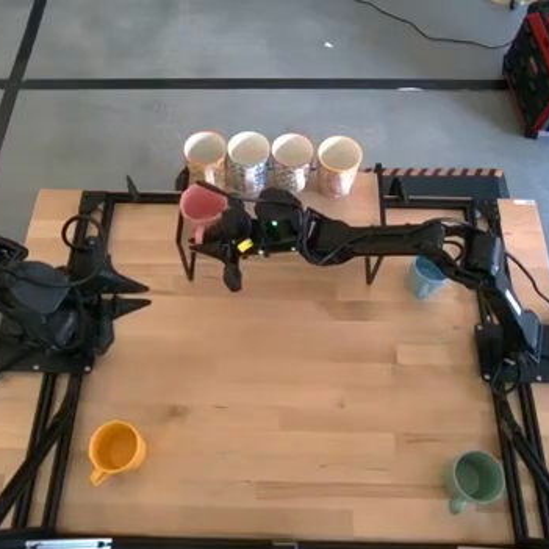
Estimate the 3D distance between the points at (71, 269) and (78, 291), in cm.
3.7
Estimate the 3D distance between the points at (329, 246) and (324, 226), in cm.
4.5
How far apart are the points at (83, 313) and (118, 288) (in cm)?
6.6
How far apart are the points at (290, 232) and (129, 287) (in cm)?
27.5
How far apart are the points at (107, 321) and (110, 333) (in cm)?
1.9
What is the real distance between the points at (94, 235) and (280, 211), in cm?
28.9
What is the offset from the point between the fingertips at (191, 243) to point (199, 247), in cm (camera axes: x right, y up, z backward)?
1.7, -1.0, 1.6
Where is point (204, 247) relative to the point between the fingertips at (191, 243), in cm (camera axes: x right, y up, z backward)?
2.6, -1.0, 2.2
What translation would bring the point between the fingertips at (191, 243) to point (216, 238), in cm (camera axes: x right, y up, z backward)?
4.7, 0.9, 0.1
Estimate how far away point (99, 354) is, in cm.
70.5
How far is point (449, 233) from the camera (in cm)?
77.9
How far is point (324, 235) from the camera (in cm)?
84.5
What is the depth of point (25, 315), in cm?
89.5
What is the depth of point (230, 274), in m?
0.848
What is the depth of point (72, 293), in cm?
68.5
